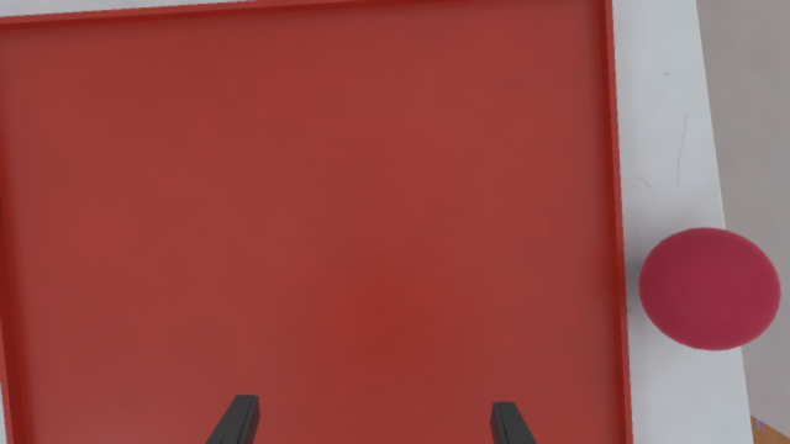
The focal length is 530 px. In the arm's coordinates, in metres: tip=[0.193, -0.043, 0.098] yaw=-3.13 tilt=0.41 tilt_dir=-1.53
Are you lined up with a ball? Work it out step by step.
Ball: at (709, 289)
Spot straight below the gripper: (381, 316)
Gap right in the image ≈ 0.128 m
Gap up in the image ≈ 0.027 m
Image right, in the arm's axes = (cos(yaw), sin(yaw)) = (cos(-3.13), sin(-3.13)) = (-1.000, -0.012)
Image up, in the arm's axes = (-sin(yaw), cos(yaw)) = (0.012, -1.000)
Move = gap right × image right + gap up × image up = 0.128 × (-1.000, -0.012) + 0.027 × (0.012, -1.000) = (-0.128, -0.029) m
Goal = tip + move = (0.193, -0.043) + (-0.128, -0.029) = (0.065, -0.072) m
Distance to move = √((-0.128)² + (-0.029)²) = 0.131 m
Lined up (within 0.02 m)? 0.131 ≥ 0.02, so no
